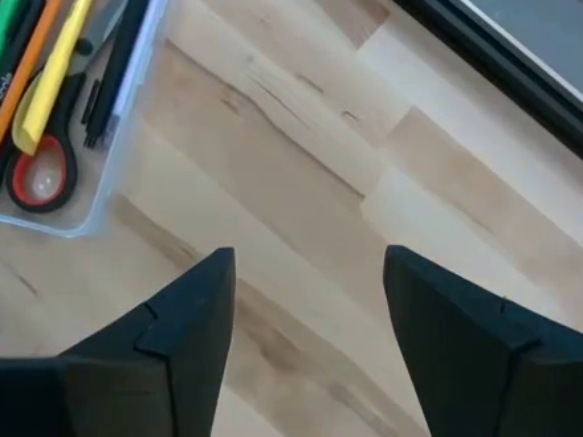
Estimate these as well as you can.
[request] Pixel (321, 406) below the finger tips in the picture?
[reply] Yes.
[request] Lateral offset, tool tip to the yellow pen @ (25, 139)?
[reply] Looks like 15.5 centimeters left.
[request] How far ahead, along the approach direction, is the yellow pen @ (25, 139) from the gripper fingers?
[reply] The yellow pen @ (25, 139) is 14.4 centimeters ahead.
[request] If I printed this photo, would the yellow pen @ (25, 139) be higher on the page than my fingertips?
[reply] Yes.
